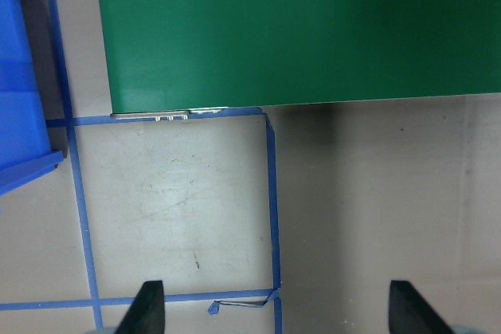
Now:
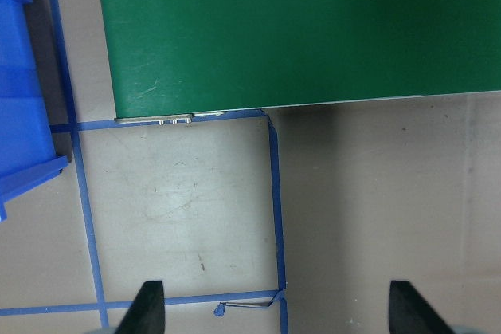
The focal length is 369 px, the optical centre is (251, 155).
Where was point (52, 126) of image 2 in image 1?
[47, 120]
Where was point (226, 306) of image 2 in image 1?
[220, 304]
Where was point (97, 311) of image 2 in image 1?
[91, 307]
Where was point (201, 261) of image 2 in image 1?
[196, 259]
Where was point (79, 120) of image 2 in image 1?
[75, 115]
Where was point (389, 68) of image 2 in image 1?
[388, 68]
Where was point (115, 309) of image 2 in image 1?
[108, 306]
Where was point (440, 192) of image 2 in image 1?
[437, 194]
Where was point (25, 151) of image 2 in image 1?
[20, 145]
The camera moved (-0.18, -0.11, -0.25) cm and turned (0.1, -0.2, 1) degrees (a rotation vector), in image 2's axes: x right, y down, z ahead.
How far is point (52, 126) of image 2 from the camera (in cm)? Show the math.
Match in image 1: (47, 120)
Lens distortion: small
With the camera's turn undone = (47, 120) rotated by (-0.1, 0.2, -1) degrees = (48, 124)
Shift in x = 48 - 52 = -4 px, too small to triangulate
Depth by eye ≈ 44.1 cm
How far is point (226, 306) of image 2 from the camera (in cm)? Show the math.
Match in image 1: (220, 304)
Lens distortion: small
With the camera's turn undone = (220, 304) rotated by (-0.1, 0.2, -1) degrees = (224, 305)
Shift in x = 224 - 226 = -2 px, too small to triangulate
Depth by eye ≈ 48.8 cm
